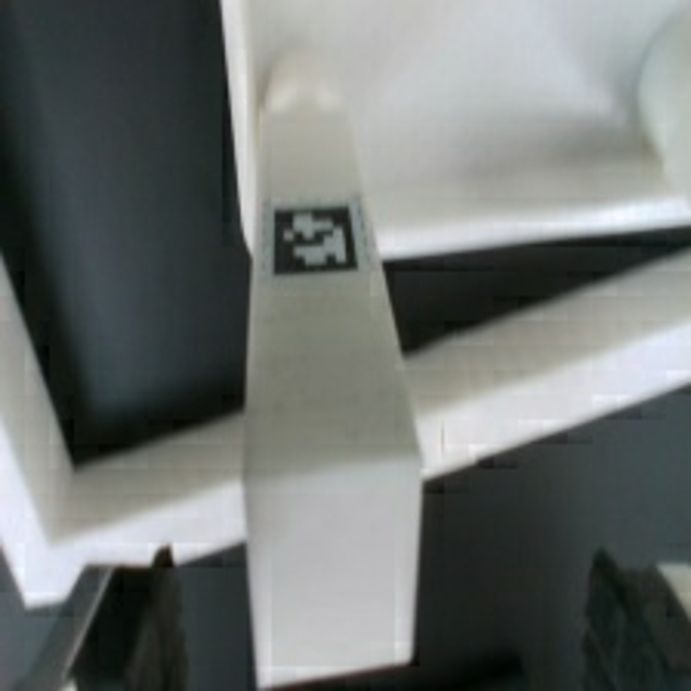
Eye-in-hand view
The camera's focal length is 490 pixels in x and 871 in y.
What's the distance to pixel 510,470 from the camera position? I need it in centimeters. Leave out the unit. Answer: 28.2
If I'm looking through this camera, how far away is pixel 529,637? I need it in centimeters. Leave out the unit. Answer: 32.7
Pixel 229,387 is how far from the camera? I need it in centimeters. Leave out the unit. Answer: 24.6
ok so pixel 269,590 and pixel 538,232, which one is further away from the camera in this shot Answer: pixel 538,232
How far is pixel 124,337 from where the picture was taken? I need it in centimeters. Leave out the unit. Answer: 23.1
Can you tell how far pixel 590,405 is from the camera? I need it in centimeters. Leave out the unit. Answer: 23.3
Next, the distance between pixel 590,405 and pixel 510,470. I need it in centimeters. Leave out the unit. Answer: 5.8
